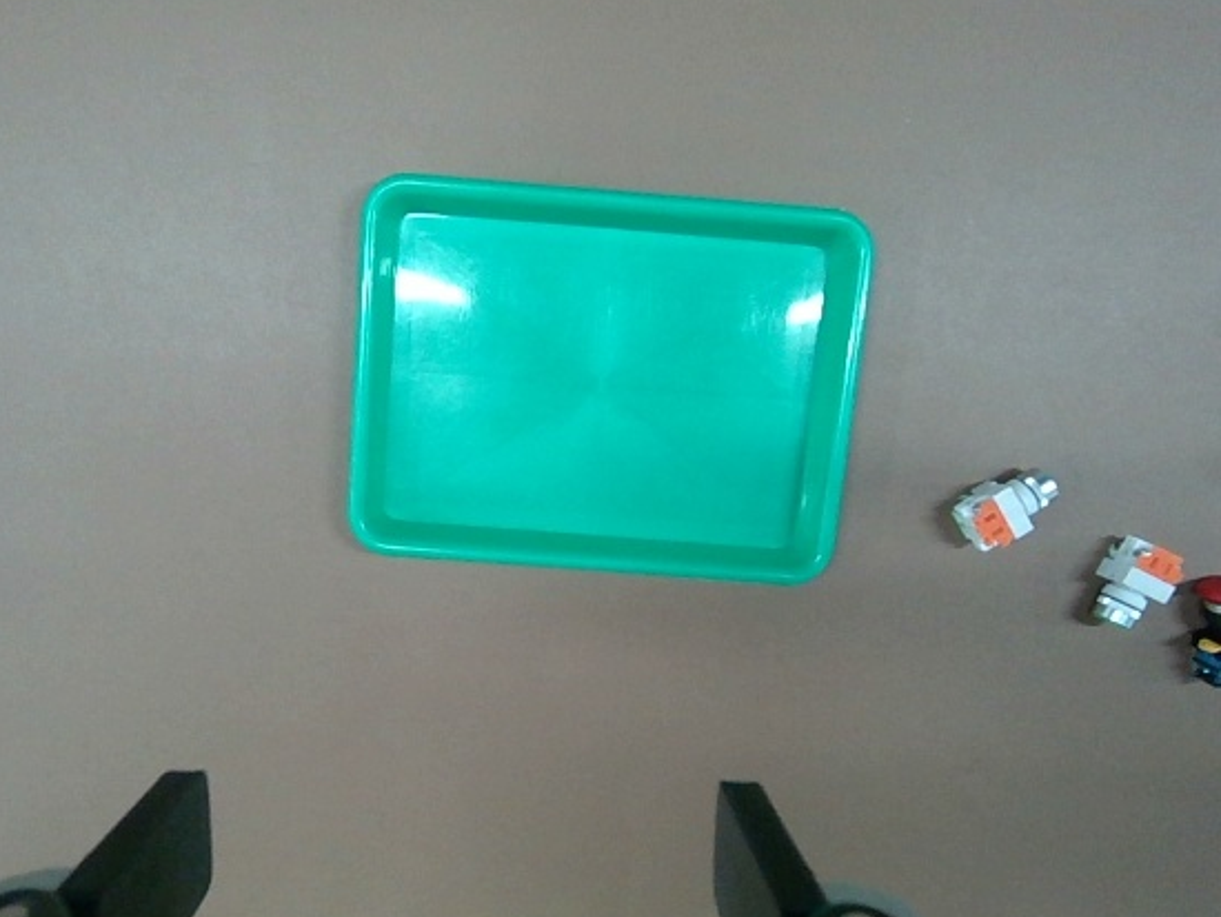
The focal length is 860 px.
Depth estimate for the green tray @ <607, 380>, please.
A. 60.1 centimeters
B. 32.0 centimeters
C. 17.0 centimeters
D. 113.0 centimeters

A

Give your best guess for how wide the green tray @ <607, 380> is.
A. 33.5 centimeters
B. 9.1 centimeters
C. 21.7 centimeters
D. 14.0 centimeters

A

